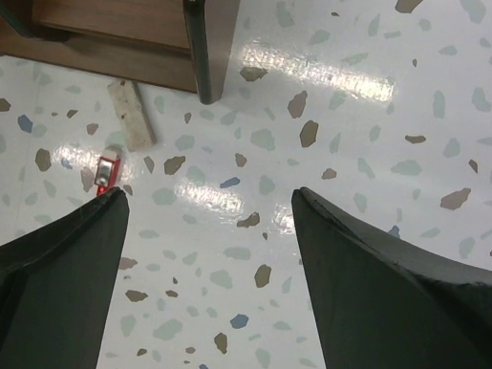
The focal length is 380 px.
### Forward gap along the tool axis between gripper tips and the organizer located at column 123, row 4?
4.0 in

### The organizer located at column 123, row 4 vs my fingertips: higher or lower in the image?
higher

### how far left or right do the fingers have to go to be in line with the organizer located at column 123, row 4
1.8 in to the left

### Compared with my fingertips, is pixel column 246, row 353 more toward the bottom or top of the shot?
bottom

